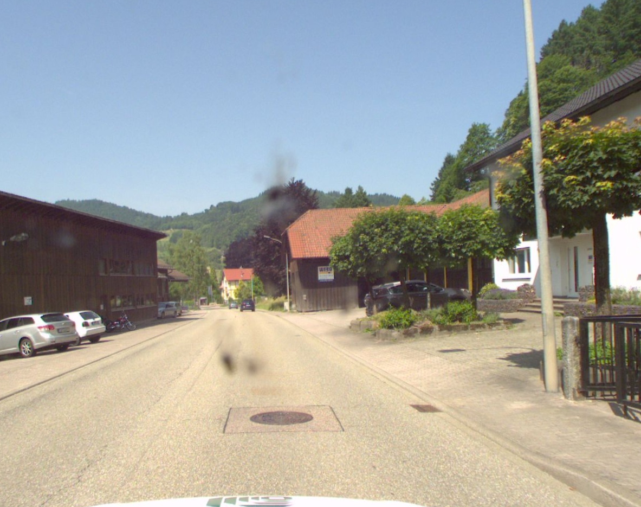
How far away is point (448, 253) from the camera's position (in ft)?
53.9

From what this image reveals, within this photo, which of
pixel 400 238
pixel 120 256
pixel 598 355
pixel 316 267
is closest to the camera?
pixel 598 355

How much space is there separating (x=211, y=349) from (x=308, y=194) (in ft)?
154

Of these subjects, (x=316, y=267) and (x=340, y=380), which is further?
(x=316, y=267)

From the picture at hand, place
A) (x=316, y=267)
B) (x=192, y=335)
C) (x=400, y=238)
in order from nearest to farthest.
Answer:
(x=400, y=238) → (x=192, y=335) → (x=316, y=267)

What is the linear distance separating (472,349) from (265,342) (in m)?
7.94

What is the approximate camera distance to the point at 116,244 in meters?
34.7

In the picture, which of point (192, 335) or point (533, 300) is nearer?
point (533, 300)

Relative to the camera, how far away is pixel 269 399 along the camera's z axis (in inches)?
304

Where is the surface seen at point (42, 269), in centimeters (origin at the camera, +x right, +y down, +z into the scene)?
(-1461, 79, 2562)

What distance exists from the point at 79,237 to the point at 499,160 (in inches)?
1071

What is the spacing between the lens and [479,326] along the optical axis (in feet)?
53.4

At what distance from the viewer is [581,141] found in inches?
300

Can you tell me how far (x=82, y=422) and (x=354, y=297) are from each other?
3892 centimetres

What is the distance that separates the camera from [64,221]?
28.2 metres

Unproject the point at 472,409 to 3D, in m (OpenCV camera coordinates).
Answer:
(1.91, 2.01, 7.03)

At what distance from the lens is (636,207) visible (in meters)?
7.66

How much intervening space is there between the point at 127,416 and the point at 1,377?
20.3 feet

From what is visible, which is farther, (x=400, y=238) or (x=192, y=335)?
(x=192, y=335)

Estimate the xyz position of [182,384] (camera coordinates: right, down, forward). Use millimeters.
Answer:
(-2555, 2352, 9167)

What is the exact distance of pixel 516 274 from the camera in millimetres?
24286

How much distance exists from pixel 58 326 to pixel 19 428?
39.3 ft

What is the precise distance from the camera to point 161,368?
11628 millimetres
